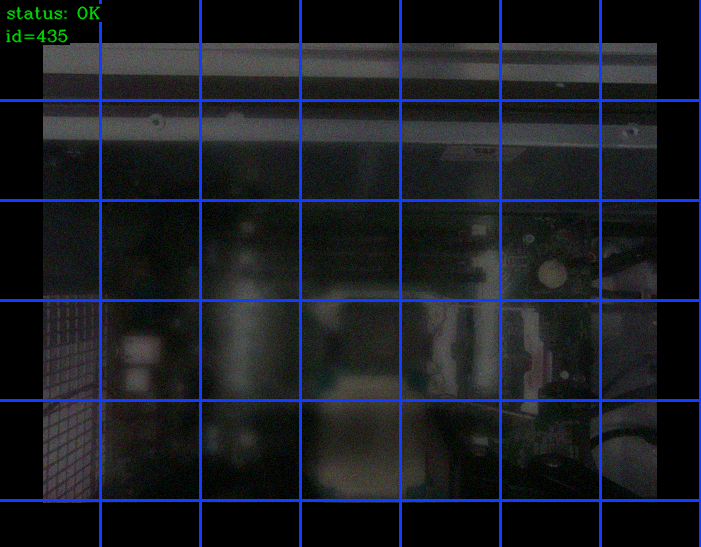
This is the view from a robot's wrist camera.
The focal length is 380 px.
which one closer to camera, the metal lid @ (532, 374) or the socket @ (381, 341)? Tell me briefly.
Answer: the metal lid
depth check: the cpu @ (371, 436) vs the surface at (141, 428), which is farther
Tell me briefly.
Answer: The surface at (141, 428), it's more distant.
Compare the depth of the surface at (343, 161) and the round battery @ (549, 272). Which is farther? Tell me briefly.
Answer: It's the round battery @ (549, 272).
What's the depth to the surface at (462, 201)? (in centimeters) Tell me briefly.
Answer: It's 23.0 centimetres away.
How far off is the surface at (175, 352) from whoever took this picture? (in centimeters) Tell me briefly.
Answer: 25.5 centimetres.
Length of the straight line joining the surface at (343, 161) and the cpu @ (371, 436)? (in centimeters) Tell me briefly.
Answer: 11.2 centimetres
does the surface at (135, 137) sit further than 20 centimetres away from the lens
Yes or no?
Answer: no
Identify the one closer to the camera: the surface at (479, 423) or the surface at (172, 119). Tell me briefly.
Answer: That would be the surface at (172, 119).
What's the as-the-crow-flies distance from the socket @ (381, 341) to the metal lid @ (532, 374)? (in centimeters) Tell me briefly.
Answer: Just about 9.3 centimetres.
